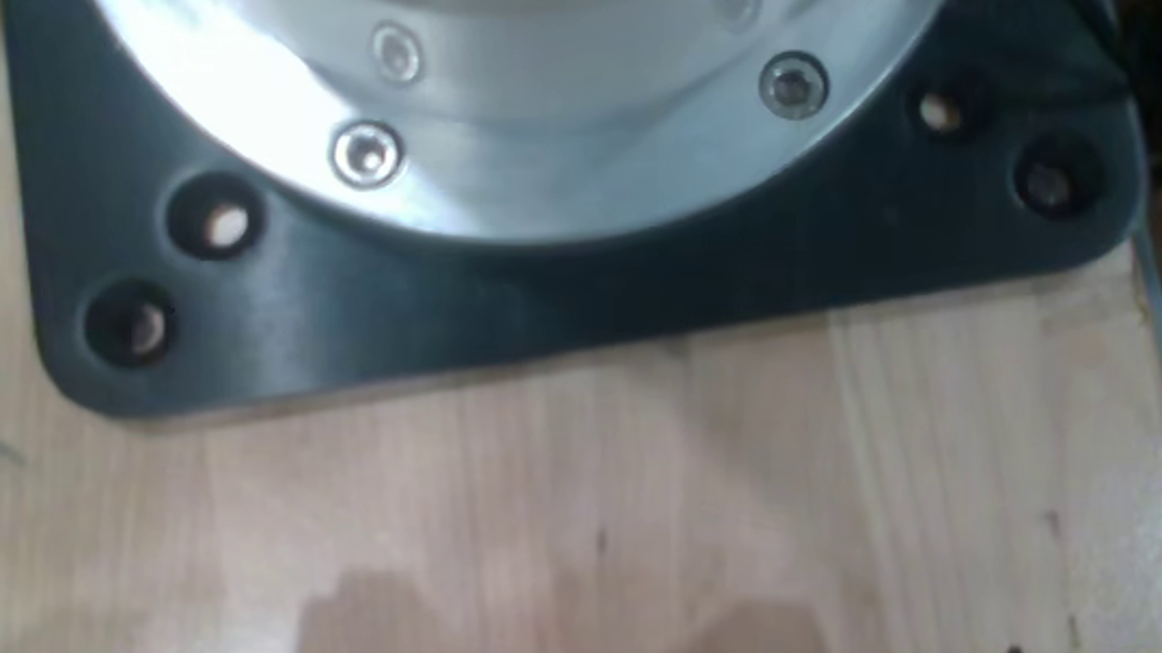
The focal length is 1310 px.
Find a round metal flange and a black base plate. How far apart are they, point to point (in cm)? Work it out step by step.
Round metal flange: at (574, 123), depth ≈ 16.2 cm
Black base plate: at (330, 302), depth ≈ 17.2 cm
Offset across the image ≈ 3.9 cm
Depth offset = 17.2 - 16.2 = 1.0 cm
Straight-line distance = √(offset across the image² + depth offset²) = √(3.9² + 1.0²) = 4.0 cm
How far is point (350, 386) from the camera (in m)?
0.17
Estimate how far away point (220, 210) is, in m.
0.18
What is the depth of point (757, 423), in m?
0.17
